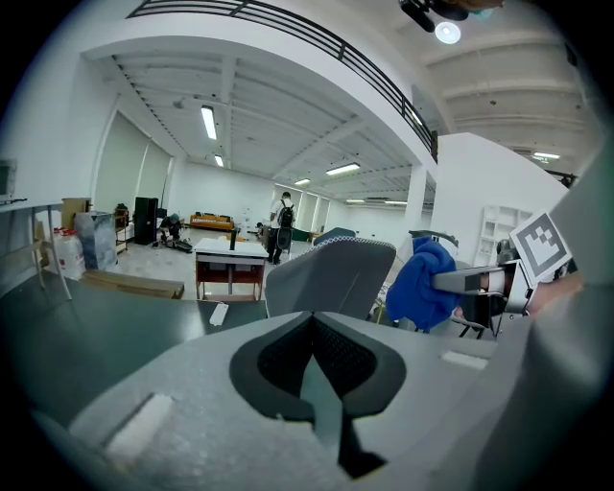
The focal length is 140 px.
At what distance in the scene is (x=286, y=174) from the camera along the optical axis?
481.4 cm

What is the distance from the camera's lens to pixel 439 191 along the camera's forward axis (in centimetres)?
260.3

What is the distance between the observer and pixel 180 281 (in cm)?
150.1

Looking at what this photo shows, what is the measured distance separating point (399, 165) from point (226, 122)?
3.87 meters

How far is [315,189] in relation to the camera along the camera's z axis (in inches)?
207.71

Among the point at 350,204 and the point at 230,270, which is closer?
the point at 230,270

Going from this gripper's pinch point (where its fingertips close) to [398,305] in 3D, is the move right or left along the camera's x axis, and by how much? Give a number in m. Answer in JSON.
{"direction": "right", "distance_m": 0.136}

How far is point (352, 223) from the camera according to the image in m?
6.04

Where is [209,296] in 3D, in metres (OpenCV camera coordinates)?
(-1.080, 0.580, 1.351)

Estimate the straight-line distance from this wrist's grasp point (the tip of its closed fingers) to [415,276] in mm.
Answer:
168

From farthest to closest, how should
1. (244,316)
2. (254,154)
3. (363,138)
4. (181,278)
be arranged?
(254,154)
(363,138)
(181,278)
(244,316)

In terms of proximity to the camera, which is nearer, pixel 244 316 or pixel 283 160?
pixel 244 316

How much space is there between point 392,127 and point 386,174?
199.7cm

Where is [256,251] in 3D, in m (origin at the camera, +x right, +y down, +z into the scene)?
(-0.465, 0.072, 1.248)

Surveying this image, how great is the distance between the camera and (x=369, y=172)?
3.76 metres

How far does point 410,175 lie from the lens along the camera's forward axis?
306.6 centimetres

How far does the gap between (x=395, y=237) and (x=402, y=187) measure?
1.86m

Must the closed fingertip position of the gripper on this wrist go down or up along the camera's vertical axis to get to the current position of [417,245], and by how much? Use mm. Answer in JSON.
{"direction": "up", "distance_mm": 51}

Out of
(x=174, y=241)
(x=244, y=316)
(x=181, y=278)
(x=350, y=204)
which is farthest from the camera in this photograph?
(x=350, y=204)

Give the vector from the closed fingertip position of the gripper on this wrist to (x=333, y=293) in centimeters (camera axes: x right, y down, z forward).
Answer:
(6.0, 8.7, 28.0)

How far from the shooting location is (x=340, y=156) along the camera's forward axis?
3311 millimetres

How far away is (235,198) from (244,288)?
3929 mm

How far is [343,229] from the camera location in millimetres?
1206

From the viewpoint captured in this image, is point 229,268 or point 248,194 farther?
point 248,194

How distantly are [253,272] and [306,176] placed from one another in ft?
14.03

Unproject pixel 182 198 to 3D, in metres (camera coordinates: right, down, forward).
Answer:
(-4.429, -1.604, 4.040)

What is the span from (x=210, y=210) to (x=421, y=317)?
19.256 ft
